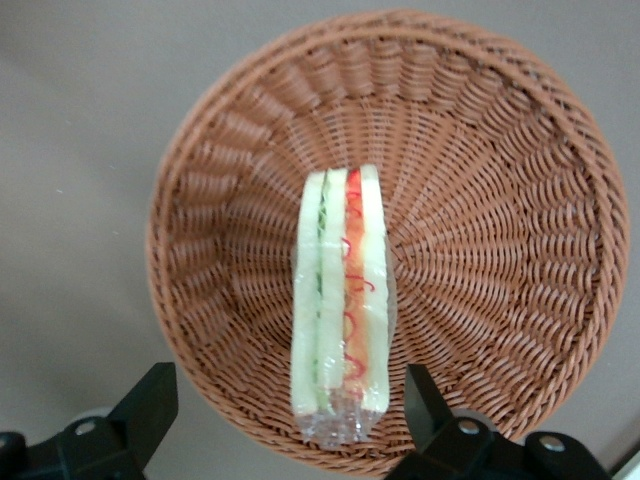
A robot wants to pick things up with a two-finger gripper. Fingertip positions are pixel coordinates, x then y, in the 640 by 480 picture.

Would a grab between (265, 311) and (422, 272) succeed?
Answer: Yes

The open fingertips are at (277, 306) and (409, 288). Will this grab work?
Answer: Yes

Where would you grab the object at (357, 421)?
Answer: [[265, 313], [423, 324]]

